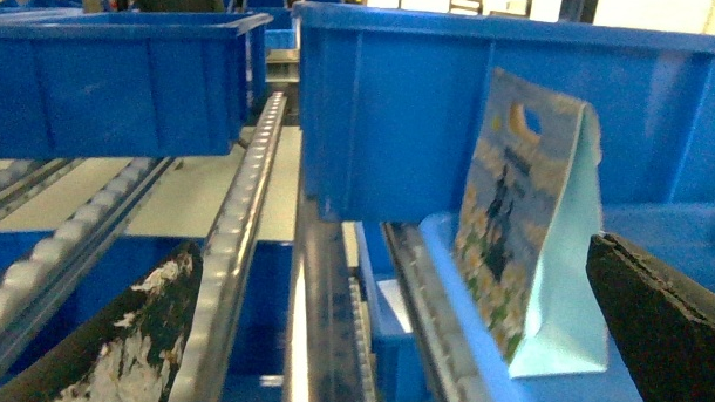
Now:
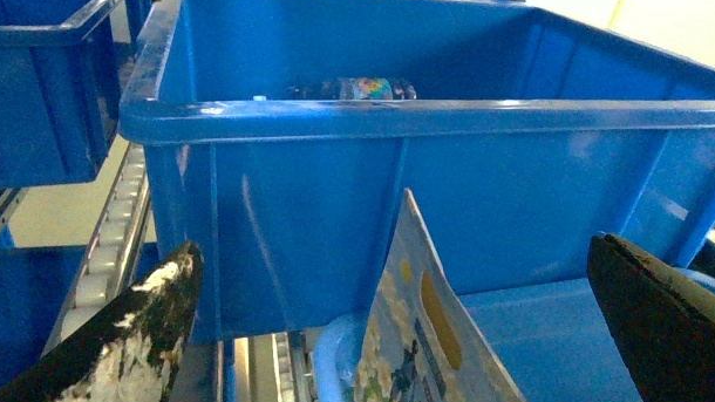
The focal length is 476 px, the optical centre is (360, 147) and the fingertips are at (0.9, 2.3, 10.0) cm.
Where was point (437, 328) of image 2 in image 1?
[522, 134]
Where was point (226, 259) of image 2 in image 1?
[359, 137]
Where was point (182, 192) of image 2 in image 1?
[334, 72]
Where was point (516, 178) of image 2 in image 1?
[585, 89]
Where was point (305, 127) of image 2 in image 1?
[422, 22]
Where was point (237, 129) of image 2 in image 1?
[376, 19]
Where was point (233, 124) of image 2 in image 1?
[374, 15]
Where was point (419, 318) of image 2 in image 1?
[507, 145]
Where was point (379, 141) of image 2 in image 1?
[473, 44]
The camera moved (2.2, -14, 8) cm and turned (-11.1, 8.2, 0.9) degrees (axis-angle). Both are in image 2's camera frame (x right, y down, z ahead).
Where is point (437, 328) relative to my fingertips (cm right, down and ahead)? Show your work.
In image 1: (522, 134)
Lens distortion: small
Without the rotation = (522, 134) rotated by (11.1, -8.2, -0.9) degrees = (451, 40)
Shift in y = 40 − 328 = -288 px
Pixels from centre = 40 − 147 = -107 px
Depth = (focal length × move down − pixels from centre × move ahead) / shift = (476 × (-14) − (-107) × 8) / (-288) = (-6664 − (-856)) / (-288) = -5808 / (-288) = 20.2 cm
Right of the camera = (x − centre x) × depth / focal length = (437 − 360) × 20.2 / 476 = 3.3 cm
Down from the camera = (y − centre y) × depth / focal length = (328 − 147) × 20.2 / 476 = 7.7 cm
From the fingertips = (right, down, depth) − fingertips = (3.3, 7.7, 20.2) − (0.9, 2.3, 10.0) = (2.4, 5.4, 10.2) cm
Between the fingers? no
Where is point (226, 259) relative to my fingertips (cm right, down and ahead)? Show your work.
In image 1: (359, 137)
Lens distortion: small
Without the rotation = (359, 137) rotated by (11.1, -8.2, -0.9) degrees = (288, 43)
Shift in y = 43 − 259 = -216 px
Pixels from centre = 43 − 147 = -104 px
Depth = (focal length × move down − pixels from centre × move ahead) / shift = (476 × (-14) − (-104) × 8) / (-216) = (-6664 − (-832)) / (-216) = -5832 / (-216) = 27.0 cm
Right of the camera = (x − centre x) × depth / focal length = (226 − 360) × 27.0 / 476 = -7.6 cm
Down from the camera = (y − centre y) × depth / focal length = (259 − 147) × 27.0 / 476 = 6.4 cm
From the fingertips = (right, down, depth) − fingertips = (-7.6, 6.4, 27.0) − (0.9, 2.3, 10.0) = (-8.5, 4.1, 17.0) cm
Between the fingers? no
